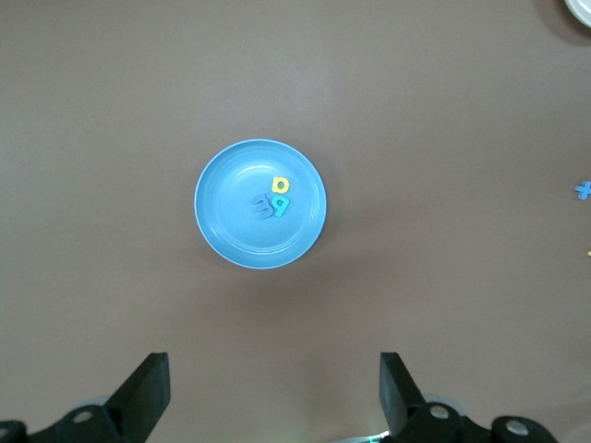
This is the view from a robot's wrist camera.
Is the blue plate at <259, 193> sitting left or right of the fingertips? left
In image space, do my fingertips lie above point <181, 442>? yes
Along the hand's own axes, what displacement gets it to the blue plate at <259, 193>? left: 4.9 cm, then up: 7.7 cm, then forward: 39.3 cm
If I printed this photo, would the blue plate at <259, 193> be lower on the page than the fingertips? no
